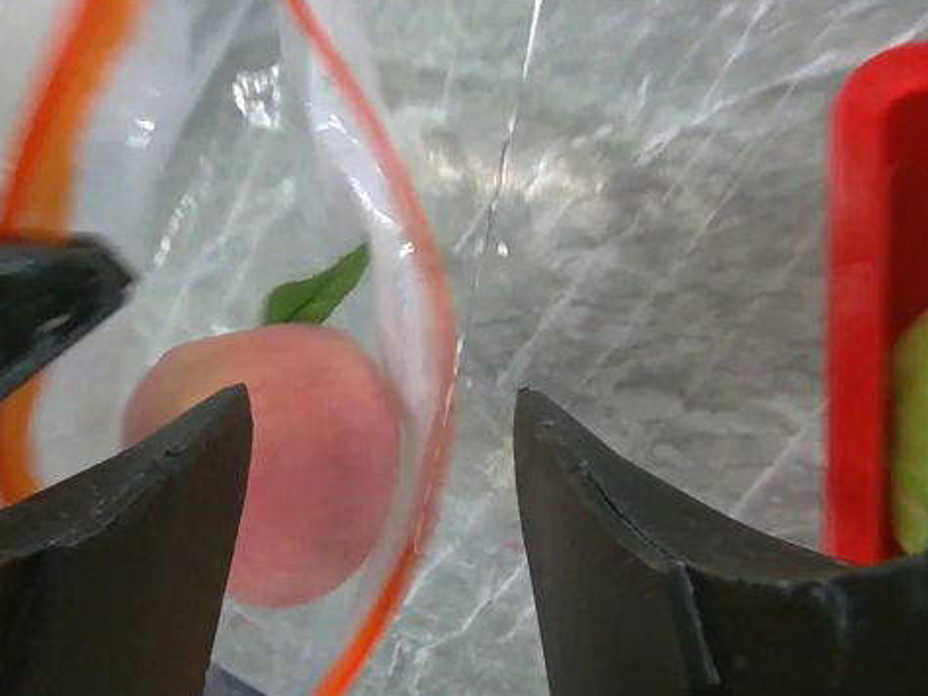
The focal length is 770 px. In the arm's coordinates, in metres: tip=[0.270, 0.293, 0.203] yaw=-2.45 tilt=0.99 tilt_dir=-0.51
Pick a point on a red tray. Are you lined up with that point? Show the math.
Red tray: pixel (923, 151)
Spot straight below the gripper: (625, 365)
Offset right in the picture ≈ 0.103 m
Offset up in the picture ≈ 0.073 m
Picture right, in the arm's axes = (cos(yaw), sin(yaw)) = (cos(-2.45), sin(-2.45)) = (-0.770, -0.638)
Picture up, in the arm's axes = (-sin(yaw), cos(yaw)) = (0.638, -0.770)
Move = offset right × picture right + offset up × picture up = 0.103 × (-0.770, -0.638) + 0.073 × (0.638, -0.770) = (-0.033, -0.122) m
Target = tip + move = (0.270, 0.293) + (-0.033, -0.122) = (0.237, 0.171) m
Length of the move = √((-0.033)² + (-0.122)²) = 0.126 m
Lined up (within 0.02 m)? 0.126 ≥ 0.02, so no
